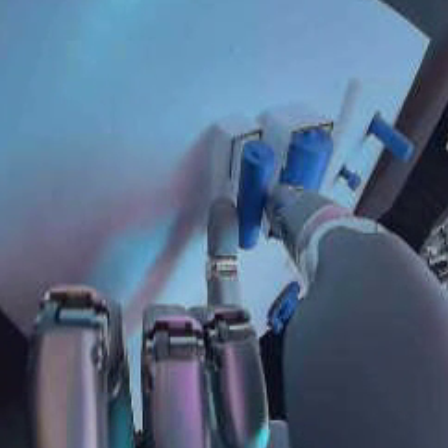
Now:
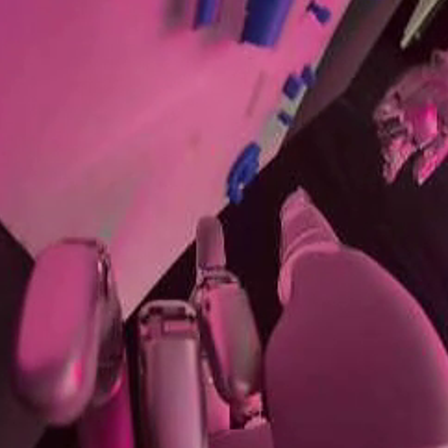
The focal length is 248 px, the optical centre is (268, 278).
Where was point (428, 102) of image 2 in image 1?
out of view
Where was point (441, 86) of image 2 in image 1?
out of view
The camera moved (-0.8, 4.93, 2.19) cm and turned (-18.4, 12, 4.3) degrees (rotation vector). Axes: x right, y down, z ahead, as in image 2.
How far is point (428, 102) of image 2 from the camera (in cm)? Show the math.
Same point in image 1: out of view, so can't triangulate
Depth by eye ≈ 27.8 cm
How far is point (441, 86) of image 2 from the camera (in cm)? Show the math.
Same point in image 1: out of view, so can't triangulate
Depth by eye ≈ 26.4 cm
